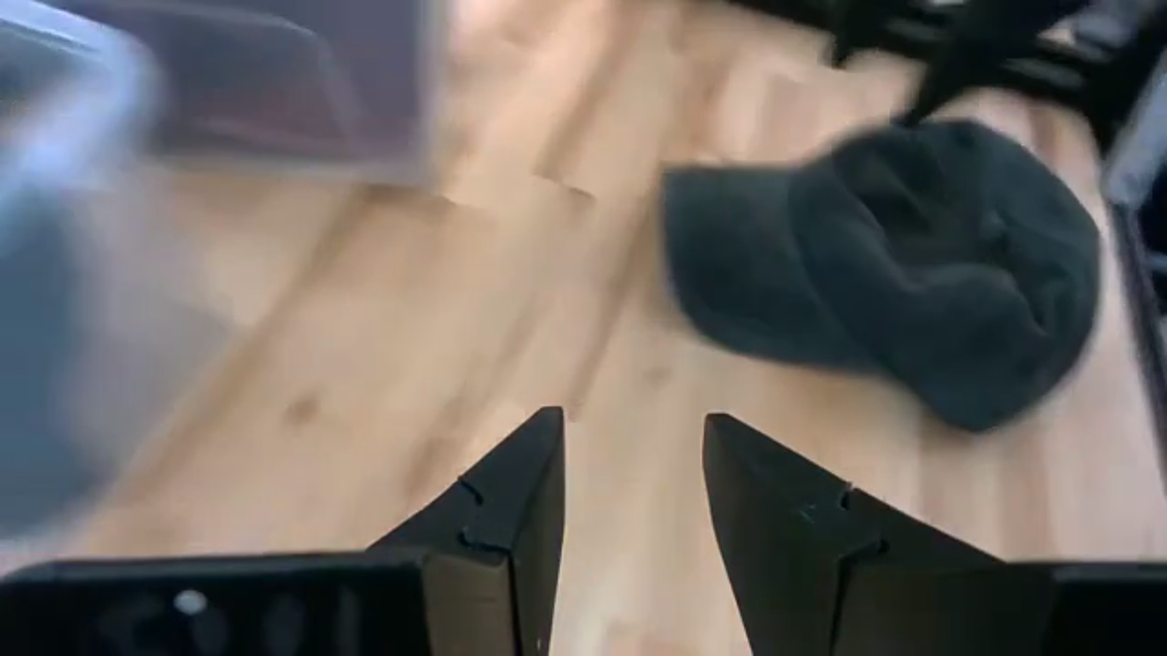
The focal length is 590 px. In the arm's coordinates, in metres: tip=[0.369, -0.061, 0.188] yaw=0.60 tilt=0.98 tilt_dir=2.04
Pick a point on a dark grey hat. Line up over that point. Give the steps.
Dark grey hat: at (908, 308)
Going straight down, the gripper lands at: (532, 628)
Error right in the image ≈ 0.194 m
Error up in the image ≈ 0.152 m
Image right, in the arm's axes = (cos(yaw), sin(yaw)) = (cos(0.60), sin(0.60)) = (0.825, 0.565)
Image up, in the arm's axes = (-sin(yaw), cos(yaw)) = (-0.565, 0.825)
Move = error right * image right + error up * image up = 0.194 * (0.825, 0.565) + 0.152 * (-0.565, 0.825) = (0.074, 0.235) m
Target = tip + move = (0.369, -0.061) + (0.074, 0.235) = (0.443, 0.174) m
Distance to move = sqrt(0.074^2 + 0.235^2) = 0.246 m
Already lined up (within 0.02 m)? 0.246 >= 0.02, so no
